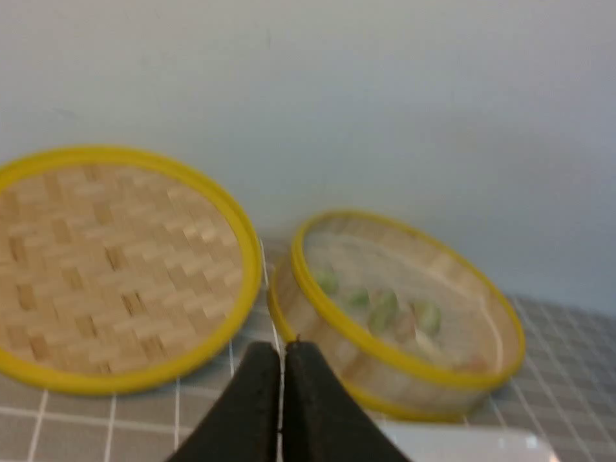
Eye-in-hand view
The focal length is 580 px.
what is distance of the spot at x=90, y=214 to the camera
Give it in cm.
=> 52.2 cm.
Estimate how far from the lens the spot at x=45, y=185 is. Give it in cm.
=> 51.5 cm.
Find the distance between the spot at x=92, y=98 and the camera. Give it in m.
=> 0.550 m.
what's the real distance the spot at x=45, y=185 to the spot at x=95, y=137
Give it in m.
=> 0.082 m.
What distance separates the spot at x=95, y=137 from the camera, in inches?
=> 22.6 in.
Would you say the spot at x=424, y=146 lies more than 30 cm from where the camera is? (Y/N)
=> Y.
